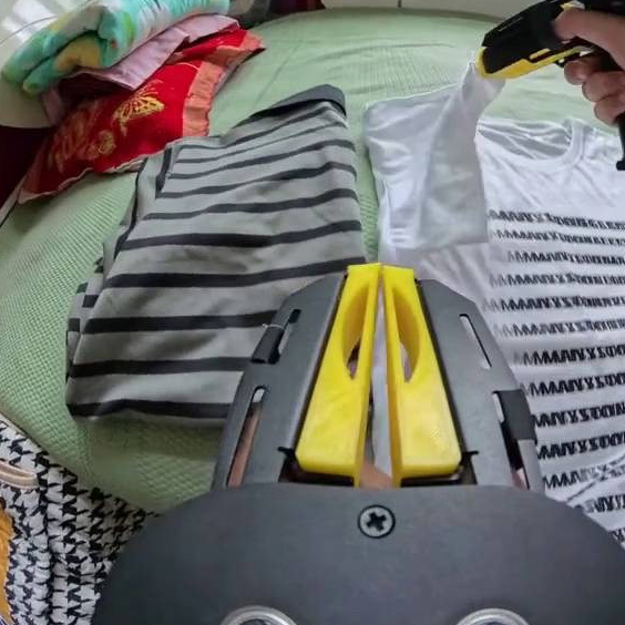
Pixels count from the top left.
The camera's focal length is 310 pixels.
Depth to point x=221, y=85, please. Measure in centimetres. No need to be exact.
70 cm.
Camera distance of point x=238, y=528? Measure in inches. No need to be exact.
2 in.
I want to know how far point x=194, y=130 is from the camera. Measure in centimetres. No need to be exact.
57 cm.
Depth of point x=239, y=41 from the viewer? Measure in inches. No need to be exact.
29 in.
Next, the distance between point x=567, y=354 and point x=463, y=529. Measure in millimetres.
309 mm.
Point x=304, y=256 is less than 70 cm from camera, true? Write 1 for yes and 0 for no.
1
